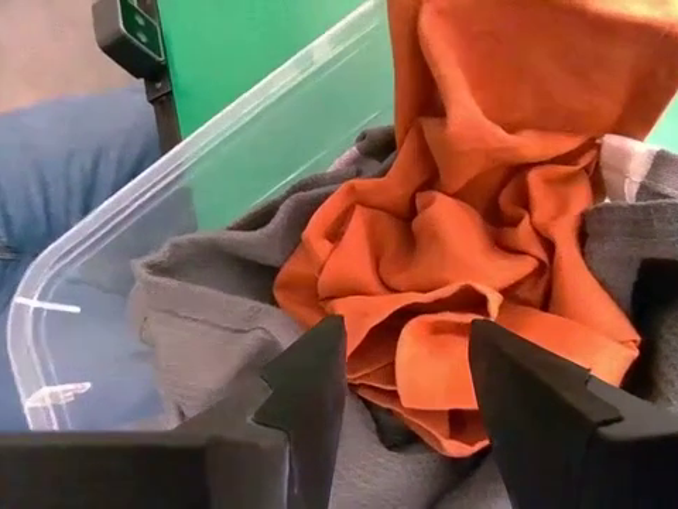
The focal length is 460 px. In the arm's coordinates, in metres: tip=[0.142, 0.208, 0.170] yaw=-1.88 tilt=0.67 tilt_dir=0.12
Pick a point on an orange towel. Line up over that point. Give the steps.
Orange towel: pixel (438, 246)
Where the gripper would land: (442, 347)
Gap right in the image ≈ -0.002 m
Gap up in the image ≈ 0.035 m
Image right, in the arm's axes = (cos(yaw), sin(yaw)) = (cos(-1.88), sin(-1.88)) = (-0.304, -0.953)
Image up, in the arm's axes = (-sin(yaw), cos(yaw)) = (0.953, -0.304)
Move = gap right × image right + gap up × image up = -0.002 × (-0.304, -0.953) + 0.035 × (0.953, -0.304) = (0.034, -0.009) m
New position = tip + move = (0.142, 0.208) + (0.034, -0.009) = (0.176, 0.199) m
Distance to move = √(0.034² + (-0.009)²) = 0.035 m
Lined up already (within 0.02 m)? 0.035 ≥ 0.02, so no
